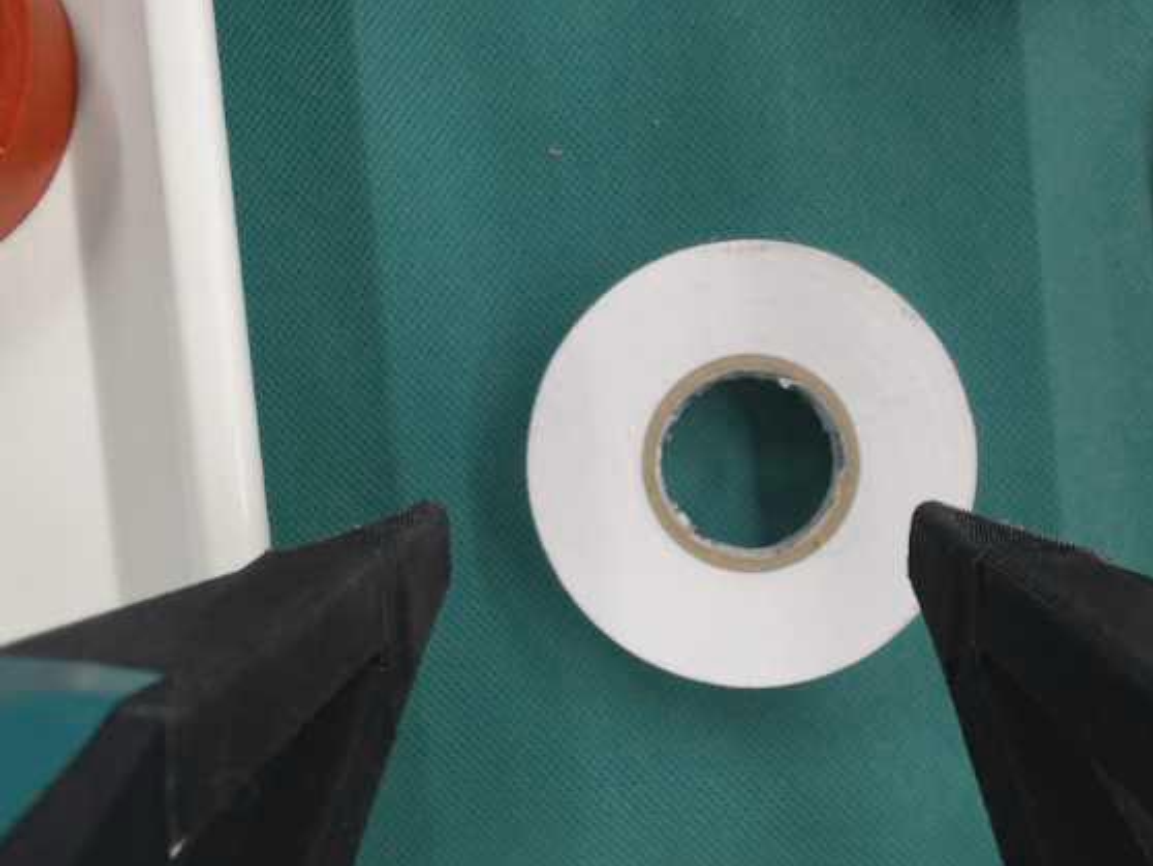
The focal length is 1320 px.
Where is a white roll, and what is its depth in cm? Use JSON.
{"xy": [600, 461], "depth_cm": 22.4}
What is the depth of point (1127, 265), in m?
0.240
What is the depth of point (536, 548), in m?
0.241
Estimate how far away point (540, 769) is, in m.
0.241
